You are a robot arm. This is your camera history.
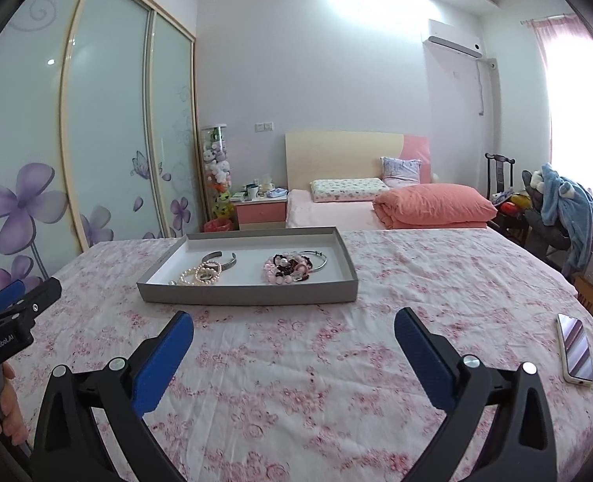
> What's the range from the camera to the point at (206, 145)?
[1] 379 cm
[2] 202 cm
2
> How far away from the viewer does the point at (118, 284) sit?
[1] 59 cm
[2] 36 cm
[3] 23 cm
2
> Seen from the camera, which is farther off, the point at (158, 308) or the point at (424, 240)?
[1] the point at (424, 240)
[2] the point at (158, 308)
1
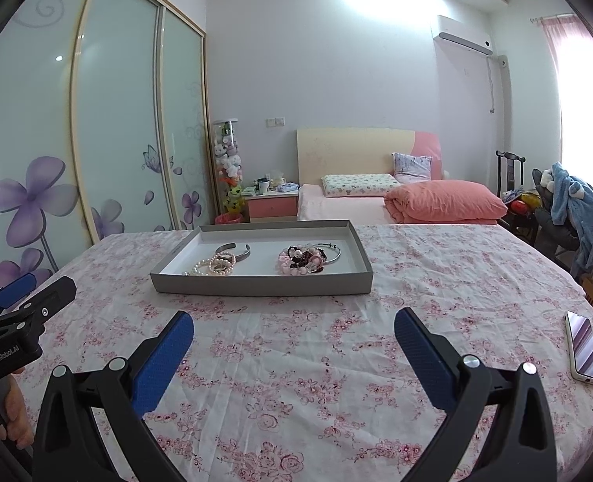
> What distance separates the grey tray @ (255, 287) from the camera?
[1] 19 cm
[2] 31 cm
2
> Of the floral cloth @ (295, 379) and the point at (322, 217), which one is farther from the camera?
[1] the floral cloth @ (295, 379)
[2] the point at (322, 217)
2
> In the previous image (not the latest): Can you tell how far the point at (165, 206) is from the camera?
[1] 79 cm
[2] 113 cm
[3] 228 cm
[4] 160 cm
4
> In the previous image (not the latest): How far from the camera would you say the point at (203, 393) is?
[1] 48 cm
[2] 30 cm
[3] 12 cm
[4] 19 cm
4
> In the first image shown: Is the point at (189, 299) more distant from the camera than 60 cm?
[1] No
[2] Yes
1
